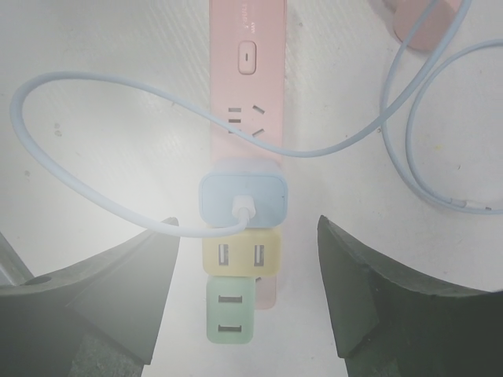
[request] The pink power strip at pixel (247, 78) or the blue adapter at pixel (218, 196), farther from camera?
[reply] the pink power strip
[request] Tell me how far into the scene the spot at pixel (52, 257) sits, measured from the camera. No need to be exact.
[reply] 23 centimeters
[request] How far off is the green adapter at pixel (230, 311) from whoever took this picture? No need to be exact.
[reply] 16 centimeters
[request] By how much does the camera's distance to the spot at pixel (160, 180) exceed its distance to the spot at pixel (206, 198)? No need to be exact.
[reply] 7 centimeters
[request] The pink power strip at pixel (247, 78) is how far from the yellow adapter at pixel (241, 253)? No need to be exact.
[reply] 10 centimeters
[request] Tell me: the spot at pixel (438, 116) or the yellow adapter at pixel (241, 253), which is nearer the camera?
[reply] the yellow adapter at pixel (241, 253)
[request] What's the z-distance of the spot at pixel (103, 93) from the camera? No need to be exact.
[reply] 21 centimeters
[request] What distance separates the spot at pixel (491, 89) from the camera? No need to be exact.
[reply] 21 centimeters
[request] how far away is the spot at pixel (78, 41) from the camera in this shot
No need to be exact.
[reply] 20 centimeters
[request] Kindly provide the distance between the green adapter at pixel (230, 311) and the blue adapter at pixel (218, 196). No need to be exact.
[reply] 6 centimeters
